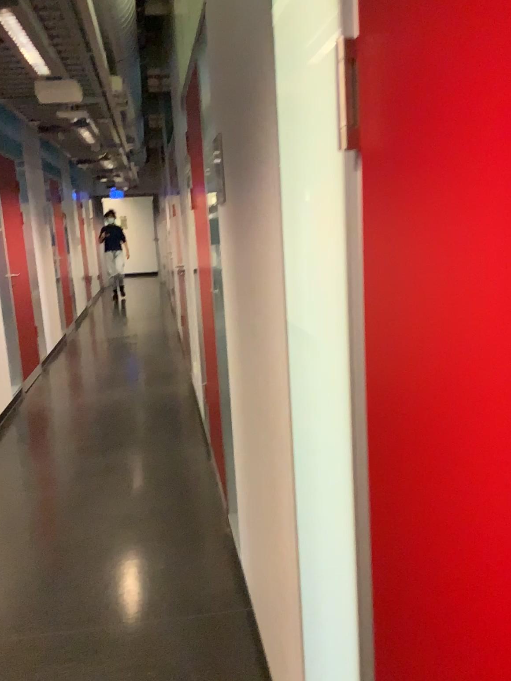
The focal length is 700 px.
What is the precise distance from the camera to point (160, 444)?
457cm

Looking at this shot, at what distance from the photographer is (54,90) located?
164 inches

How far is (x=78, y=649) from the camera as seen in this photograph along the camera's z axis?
239 cm

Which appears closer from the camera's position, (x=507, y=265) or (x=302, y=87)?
(x=507, y=265)

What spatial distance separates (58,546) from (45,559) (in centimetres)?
13

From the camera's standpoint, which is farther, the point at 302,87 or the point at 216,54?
the point at 216,54

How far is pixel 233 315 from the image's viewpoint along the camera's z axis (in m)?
1.95

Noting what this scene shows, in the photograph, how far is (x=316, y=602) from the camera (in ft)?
4.41

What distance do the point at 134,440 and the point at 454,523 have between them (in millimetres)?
4160

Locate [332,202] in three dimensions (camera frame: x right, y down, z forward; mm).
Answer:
(109, -195, 1001)

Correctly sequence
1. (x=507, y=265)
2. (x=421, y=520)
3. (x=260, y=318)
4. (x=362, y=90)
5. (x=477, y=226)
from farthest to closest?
(x=260, y=318) > (x=362, y=90) > (x=421, y=520) > (x=477, y=226) > (x=507, y=265)

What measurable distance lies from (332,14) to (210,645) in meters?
2.10

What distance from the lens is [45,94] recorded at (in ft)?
14.0

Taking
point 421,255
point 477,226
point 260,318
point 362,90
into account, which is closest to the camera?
point 477,226

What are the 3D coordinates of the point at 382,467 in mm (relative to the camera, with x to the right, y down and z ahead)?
(150, 150, 831)

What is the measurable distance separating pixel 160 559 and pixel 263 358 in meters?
1.60

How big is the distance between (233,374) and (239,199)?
54 cm

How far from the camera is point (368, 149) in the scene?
782 millimetres

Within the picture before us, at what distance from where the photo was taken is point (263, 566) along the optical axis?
7.00ft

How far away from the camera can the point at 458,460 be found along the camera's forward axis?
606mm

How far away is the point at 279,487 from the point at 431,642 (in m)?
1.07

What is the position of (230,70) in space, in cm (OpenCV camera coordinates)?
(-8, -85, 224)

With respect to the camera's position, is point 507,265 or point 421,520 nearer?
point 507,265
